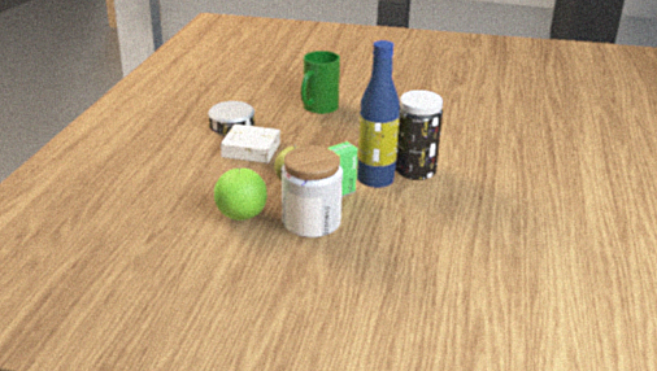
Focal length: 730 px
<question>Of the two, the can @ x=230, y=117 and the bottle @ x=378, y=121, which is closest to the camera?</question>
<answer>the bottle</answer>
<question>Please determine whether the point at x=334, y=71 is closer to the camera than the point at x=383, y=107. Reply YES or NO.</question>
<answer>NO</answer>
<question>Figure out whether the jar @ x=418, y=135 or the point at x=187, y=31 is nearer the camera.</question>
<answer>the jar @ x=418, y=135</answer>
<question>How far off is the point at x=539, y=357 from whoever took this picture?</question>
<answer>34.1 in</answer>
<question>What's the distance from my viewpoint to the point at x=265, y=164?</question>
<answer>48.3 in</answer>
